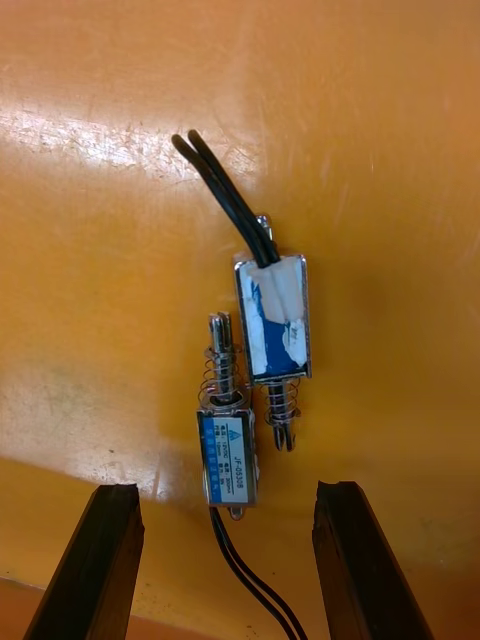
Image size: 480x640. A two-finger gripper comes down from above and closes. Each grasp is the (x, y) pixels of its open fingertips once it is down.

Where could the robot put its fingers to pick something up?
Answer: [[154, 307], [286, 506]]

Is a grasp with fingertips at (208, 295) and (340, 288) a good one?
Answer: Yes

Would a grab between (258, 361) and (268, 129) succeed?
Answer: No

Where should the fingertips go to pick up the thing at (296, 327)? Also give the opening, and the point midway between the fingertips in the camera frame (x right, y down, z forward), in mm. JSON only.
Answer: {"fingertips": [[146, 275], [388, 382]], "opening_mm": 69, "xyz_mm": [10, 5, 102]}

